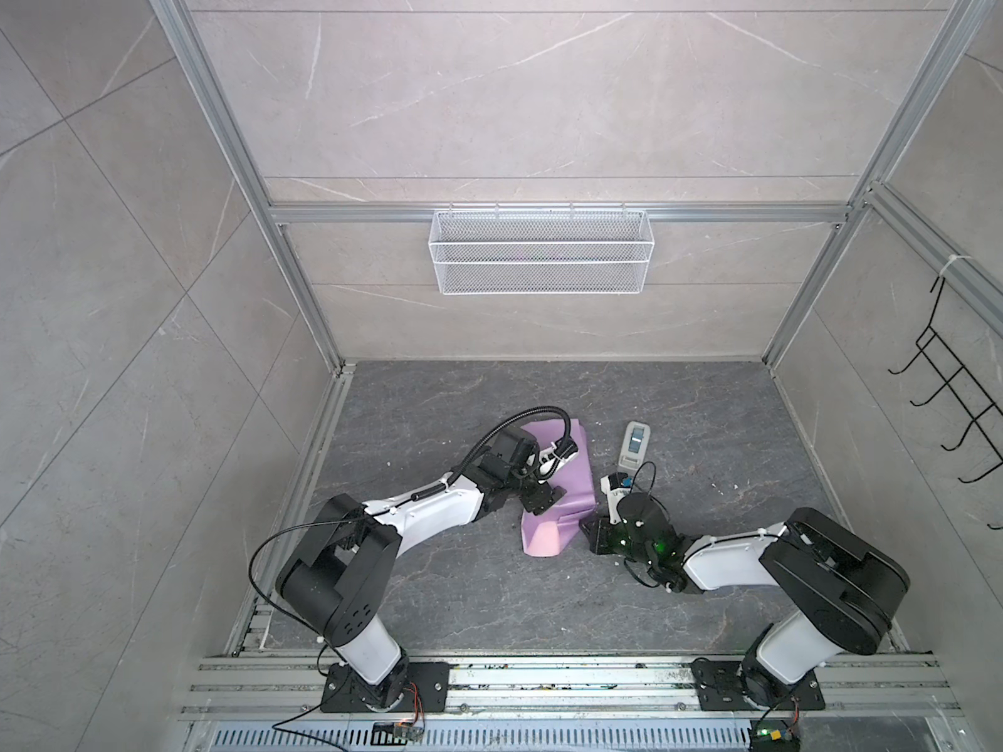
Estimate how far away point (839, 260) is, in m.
1.00
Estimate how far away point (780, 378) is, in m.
1.26
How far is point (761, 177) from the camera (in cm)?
89.1
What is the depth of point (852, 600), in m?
0.46
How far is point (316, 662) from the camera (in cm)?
74.9
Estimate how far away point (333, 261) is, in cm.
103.3
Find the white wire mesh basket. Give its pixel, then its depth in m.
(610, 255), 0.903 m
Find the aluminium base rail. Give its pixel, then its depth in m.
(494, 701), 0.741 m
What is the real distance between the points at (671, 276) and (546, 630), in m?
0.80
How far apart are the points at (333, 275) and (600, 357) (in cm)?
69.8
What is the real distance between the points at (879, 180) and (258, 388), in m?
1.29
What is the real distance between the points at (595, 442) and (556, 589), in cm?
34.5
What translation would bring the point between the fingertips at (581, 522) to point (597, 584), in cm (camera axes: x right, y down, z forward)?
2.4, 10.2, -5.6
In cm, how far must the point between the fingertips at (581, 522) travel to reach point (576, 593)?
13.4
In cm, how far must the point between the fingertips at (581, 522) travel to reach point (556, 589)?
13.6
